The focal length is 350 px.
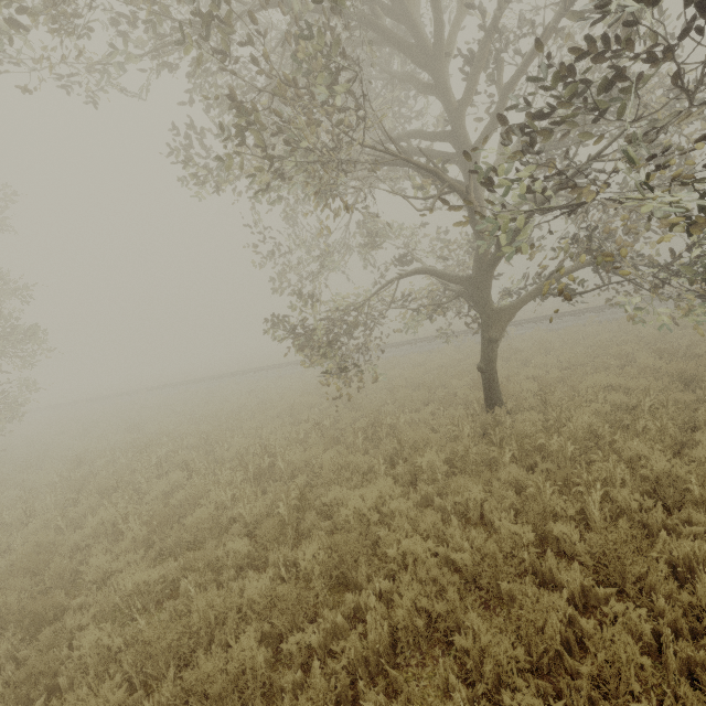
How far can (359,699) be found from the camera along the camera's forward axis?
3.31 meters

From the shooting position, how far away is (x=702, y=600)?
3.07 meters

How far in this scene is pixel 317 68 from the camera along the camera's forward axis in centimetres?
504

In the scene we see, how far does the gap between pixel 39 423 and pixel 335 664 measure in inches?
1216

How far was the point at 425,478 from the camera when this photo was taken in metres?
6.50

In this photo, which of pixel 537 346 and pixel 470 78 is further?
pixel 537 346

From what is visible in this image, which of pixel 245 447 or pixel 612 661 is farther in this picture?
pixel 245 447

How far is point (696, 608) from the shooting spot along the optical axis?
3.08 meters

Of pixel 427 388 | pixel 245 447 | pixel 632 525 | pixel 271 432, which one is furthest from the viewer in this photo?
pixel 427 388

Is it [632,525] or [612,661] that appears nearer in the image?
[612,661]

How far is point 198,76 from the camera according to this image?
23.3 feet

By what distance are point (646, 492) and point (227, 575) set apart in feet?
19.8

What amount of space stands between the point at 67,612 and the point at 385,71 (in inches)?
495

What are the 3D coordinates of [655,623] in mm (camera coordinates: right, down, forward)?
(2870, 2567, 3346)

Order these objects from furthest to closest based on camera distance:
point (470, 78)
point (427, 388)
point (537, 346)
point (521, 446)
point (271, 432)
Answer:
point (537, 346)
point (427, 388)
point (271, 432)
point (470, 78)
point (521, 446)

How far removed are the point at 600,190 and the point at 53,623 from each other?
874 centimetres

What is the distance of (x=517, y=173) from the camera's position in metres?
4.06

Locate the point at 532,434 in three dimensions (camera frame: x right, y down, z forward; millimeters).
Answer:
(3612, 1634, 7113)

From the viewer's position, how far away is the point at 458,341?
20609 mm

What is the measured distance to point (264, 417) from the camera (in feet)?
44.8

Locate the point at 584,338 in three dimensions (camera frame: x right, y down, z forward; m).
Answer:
(10.59, -0.68, 16.17)

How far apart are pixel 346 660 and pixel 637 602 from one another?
2.89m

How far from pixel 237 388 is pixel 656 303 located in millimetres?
24753
